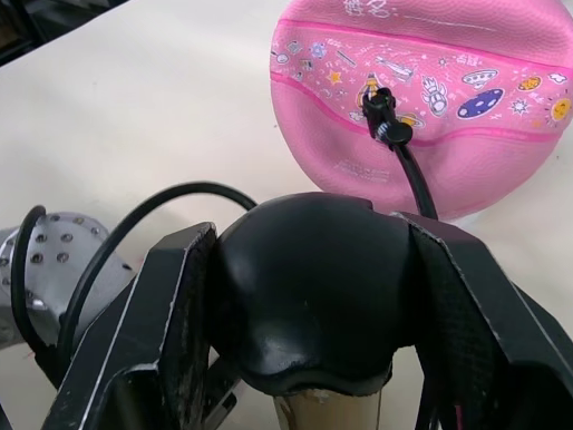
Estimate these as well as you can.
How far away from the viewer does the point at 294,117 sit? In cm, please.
~26.0 centimetres

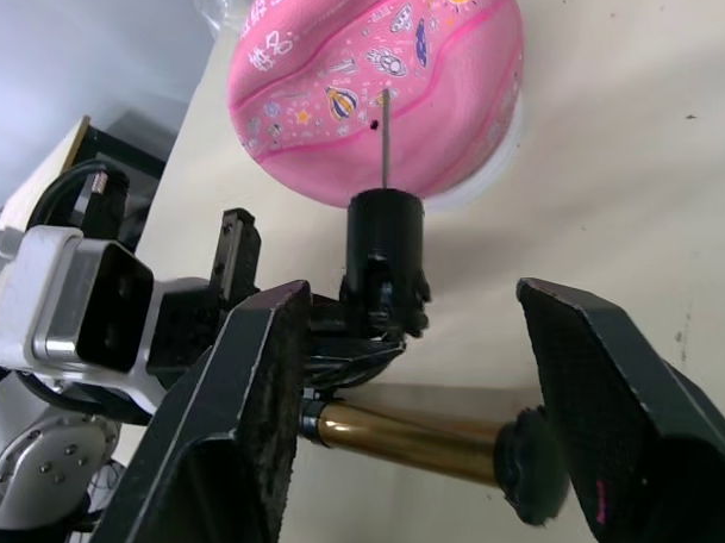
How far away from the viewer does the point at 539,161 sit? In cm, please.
~26.5 centimetres

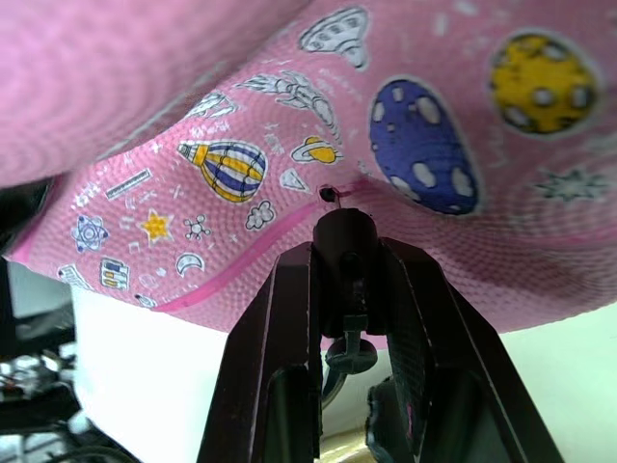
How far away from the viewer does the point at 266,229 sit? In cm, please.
~11.8 centimetres

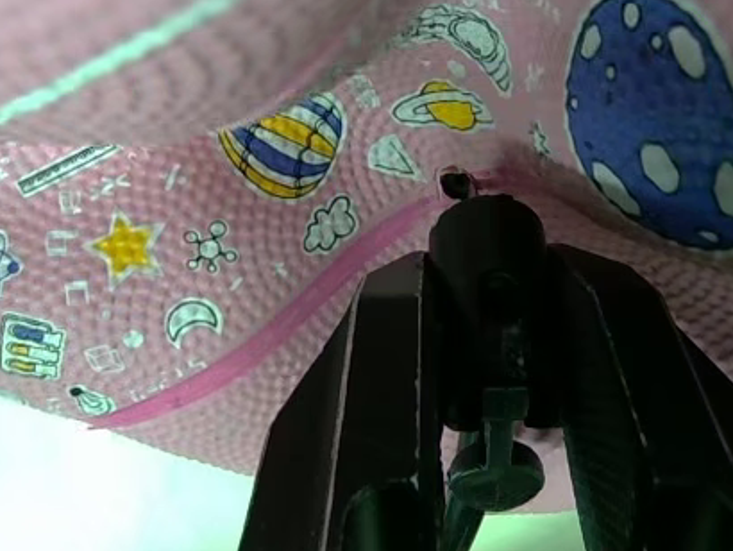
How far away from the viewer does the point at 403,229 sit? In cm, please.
~11.1 centimetres

